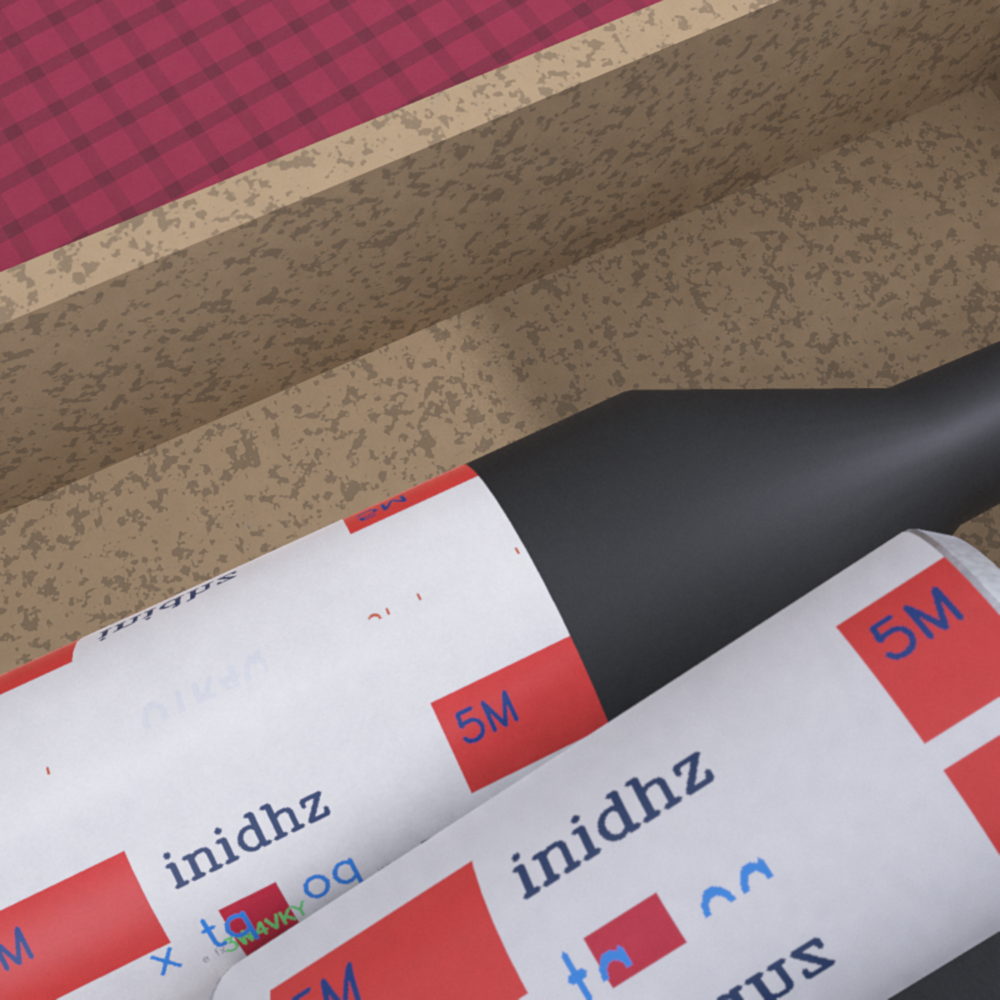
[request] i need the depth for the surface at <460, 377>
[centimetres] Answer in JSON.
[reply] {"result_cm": 30.4}
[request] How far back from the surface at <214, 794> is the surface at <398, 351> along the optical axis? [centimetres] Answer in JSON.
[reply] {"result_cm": 10.9}
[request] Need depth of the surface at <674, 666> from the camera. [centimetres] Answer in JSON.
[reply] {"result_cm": 20.9}
